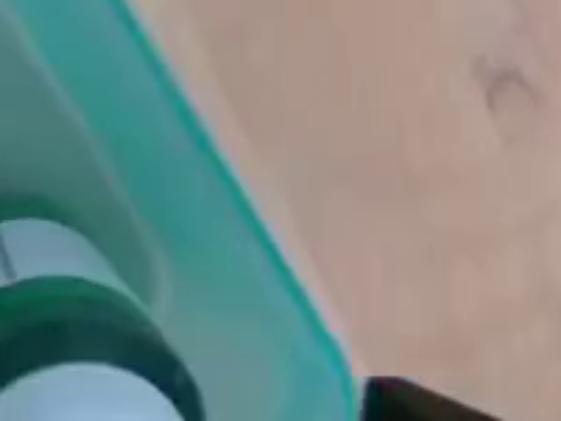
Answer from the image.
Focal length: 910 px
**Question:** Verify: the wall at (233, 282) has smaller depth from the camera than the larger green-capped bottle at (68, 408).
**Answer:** nope

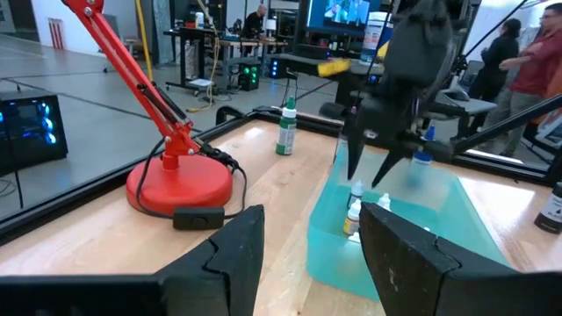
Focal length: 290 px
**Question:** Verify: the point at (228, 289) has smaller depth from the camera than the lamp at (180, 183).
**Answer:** yep

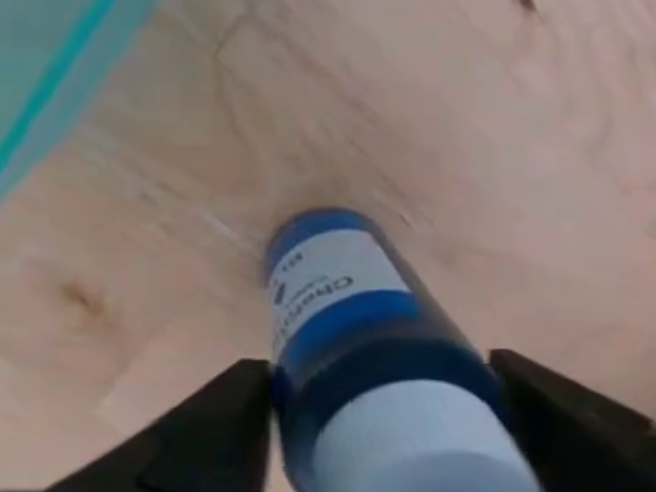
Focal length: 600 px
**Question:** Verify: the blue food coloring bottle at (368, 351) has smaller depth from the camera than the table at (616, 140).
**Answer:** yep

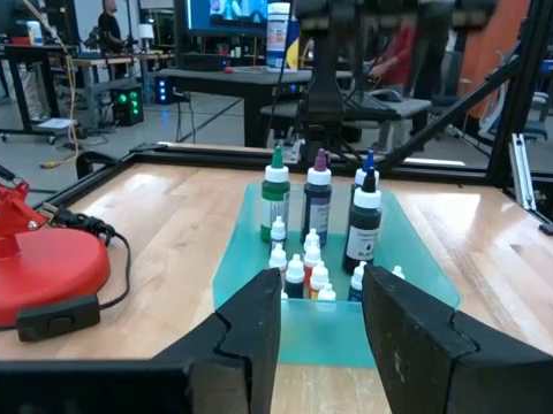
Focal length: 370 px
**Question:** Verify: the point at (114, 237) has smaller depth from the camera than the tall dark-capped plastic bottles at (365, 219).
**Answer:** nope

